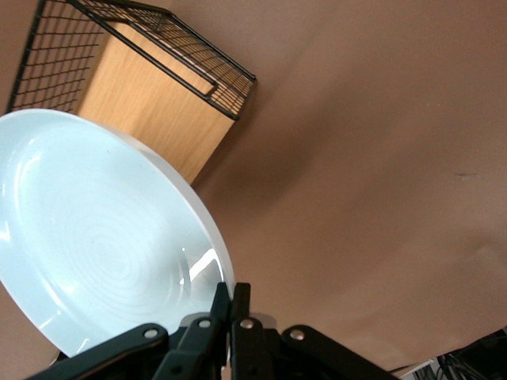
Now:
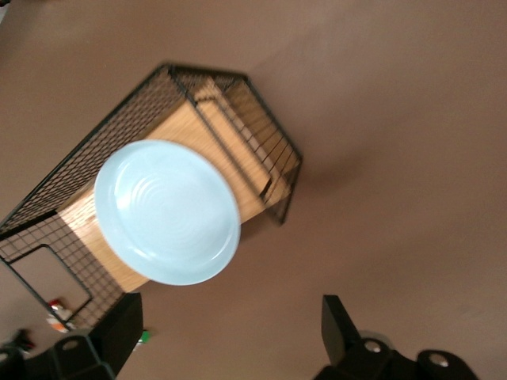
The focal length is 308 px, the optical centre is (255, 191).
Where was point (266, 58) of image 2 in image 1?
out of view
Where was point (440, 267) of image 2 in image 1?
[425, 142]
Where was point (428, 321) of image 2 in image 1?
[431, 200]
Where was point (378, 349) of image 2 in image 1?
on the gripper
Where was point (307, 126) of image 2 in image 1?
[249, 45]
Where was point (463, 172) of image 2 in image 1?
[418, 36]
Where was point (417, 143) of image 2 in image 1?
[362, 23]
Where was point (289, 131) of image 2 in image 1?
[234, 58]
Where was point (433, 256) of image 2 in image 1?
[415, 133]
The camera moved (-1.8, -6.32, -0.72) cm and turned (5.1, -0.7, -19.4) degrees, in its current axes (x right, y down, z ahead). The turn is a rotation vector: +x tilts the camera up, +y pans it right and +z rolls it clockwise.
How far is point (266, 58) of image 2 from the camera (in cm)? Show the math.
In image 1: out of view, so can't triangulate
Depth by eye: about 44.5 cm
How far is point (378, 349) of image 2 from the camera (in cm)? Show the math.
In image 1: it moves with the camera, so can't triangulate
Depth by eye: about 10.2 cm
